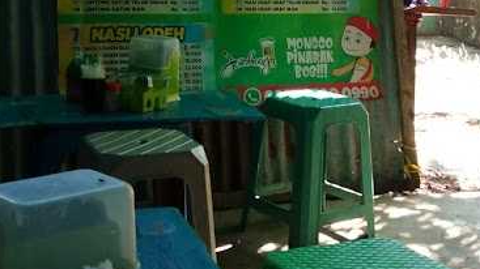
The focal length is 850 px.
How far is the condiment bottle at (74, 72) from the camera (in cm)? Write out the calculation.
Edge pixels: (76, 48), (75, 102)
Actual span ≈ 23.2 cm
Span in the image = √((76 - 75)² + (102 - 48)²) = 54 px
Distance from the camera = focal length × actual span / span in the image = 850 × 23.2 / 54 = 365.2 cm
